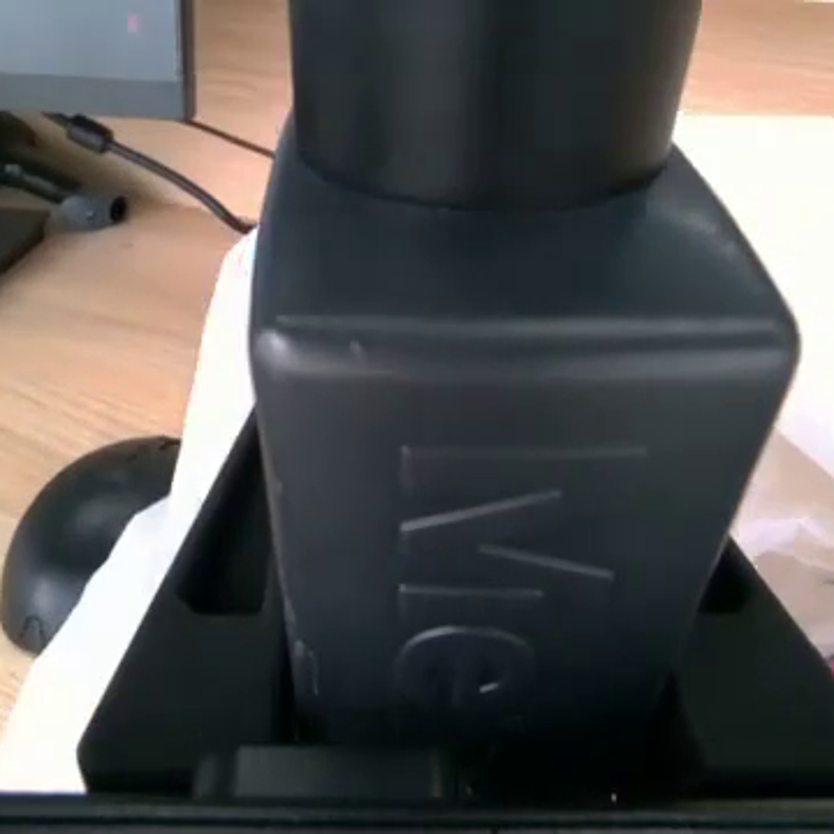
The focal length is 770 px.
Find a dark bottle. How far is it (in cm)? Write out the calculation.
Location: (529, 339)
Endpoints: (253, 372), (791, 372)
Size in the image = 791 − 253 = 538 px
Actual size ≈ 3.5 cm
Distance = focal length × actual size ÷ size in the image = 770 × 3.5 ÷ 538 = 5.0 cm
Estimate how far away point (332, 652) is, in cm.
6.7
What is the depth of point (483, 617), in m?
0.064
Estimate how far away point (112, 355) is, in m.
0.365
